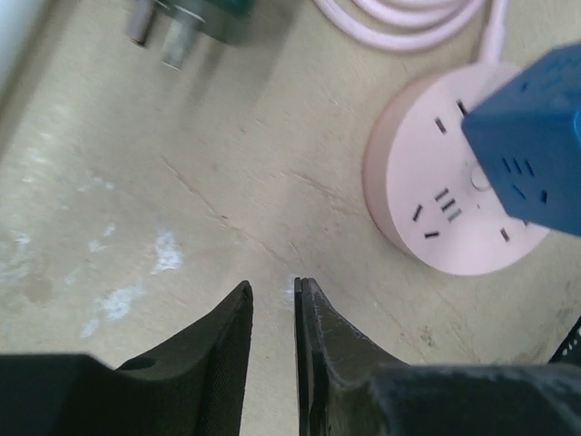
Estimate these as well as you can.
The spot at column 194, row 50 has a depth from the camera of 0.17 metres.
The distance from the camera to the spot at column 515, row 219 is 0.19 metres.
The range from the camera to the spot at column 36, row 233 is 0.18 metres.
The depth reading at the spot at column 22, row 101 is 0.17 metres.
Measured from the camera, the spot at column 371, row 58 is 0.19 metres away.
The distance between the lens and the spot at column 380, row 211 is 0.19 metres.
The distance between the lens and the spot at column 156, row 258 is 0.19 metres.
